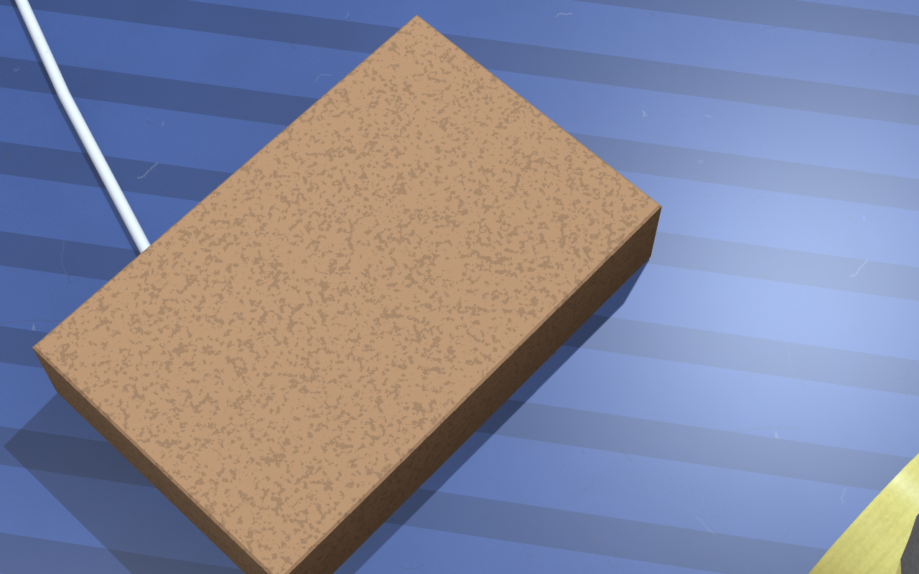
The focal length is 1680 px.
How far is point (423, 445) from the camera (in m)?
0.478
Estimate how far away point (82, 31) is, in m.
0.577
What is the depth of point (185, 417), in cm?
47.7
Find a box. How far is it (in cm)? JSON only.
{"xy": [350, 305], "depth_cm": 49.3}
